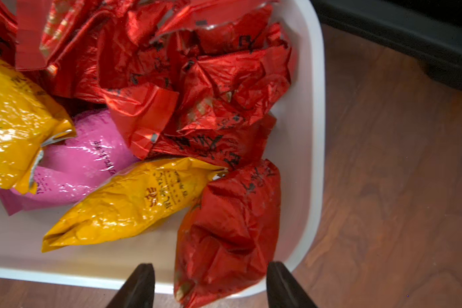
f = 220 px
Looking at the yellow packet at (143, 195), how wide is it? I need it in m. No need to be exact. 0.04 m.
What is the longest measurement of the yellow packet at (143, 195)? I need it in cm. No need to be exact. 11 cm.
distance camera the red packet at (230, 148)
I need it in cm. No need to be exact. 13 cm.
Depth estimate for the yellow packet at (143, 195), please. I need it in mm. 134 mm.
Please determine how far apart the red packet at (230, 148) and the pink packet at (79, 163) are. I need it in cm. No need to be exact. 10 cm.
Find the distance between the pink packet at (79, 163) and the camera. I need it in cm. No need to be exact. 15 cm.
